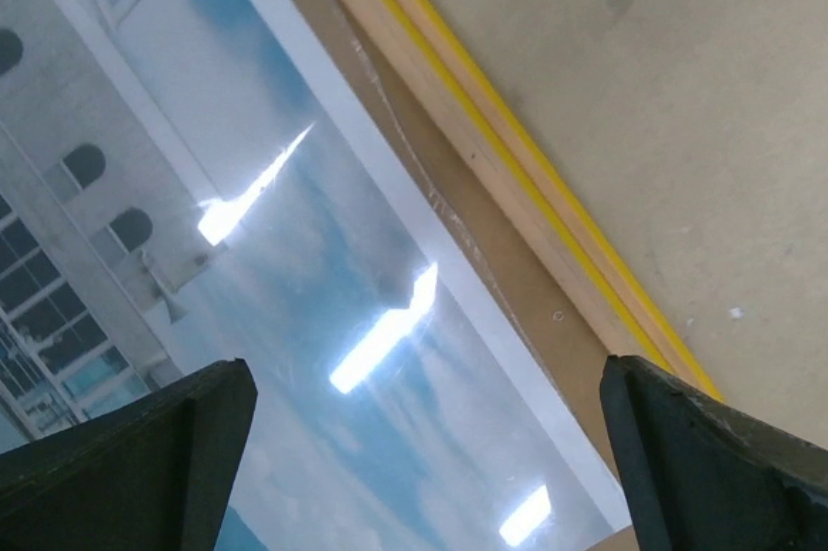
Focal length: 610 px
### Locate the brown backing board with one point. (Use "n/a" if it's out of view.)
<532, 302>

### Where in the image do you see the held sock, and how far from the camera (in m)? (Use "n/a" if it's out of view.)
n/a

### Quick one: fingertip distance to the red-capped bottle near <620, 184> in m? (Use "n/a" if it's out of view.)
n/a

